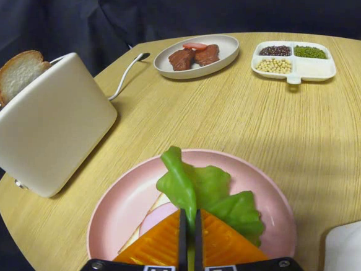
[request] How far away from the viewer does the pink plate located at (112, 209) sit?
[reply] 8.4 inches
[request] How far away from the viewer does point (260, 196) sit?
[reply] 6.7 inches
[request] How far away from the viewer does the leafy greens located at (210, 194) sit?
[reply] 6.2 inches
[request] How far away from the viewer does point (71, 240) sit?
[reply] 9.0 inches
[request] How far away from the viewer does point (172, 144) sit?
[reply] 11.6 inches
